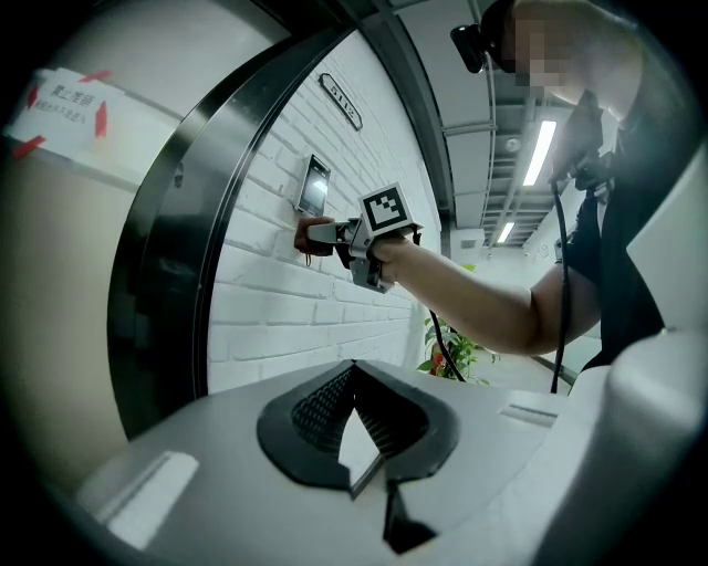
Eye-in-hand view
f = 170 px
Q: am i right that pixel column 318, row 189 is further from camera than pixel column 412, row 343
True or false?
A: false
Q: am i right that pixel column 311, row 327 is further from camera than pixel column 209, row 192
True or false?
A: true
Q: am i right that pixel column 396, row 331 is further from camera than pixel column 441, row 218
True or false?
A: false
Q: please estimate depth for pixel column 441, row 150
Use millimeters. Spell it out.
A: one thousand eight hundred ninety millimetres
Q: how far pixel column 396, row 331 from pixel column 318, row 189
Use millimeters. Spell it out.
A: eight hundred forty-seven millimetres
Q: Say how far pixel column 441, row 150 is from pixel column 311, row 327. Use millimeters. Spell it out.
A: two thousand eight hundred fifty-three millimetres
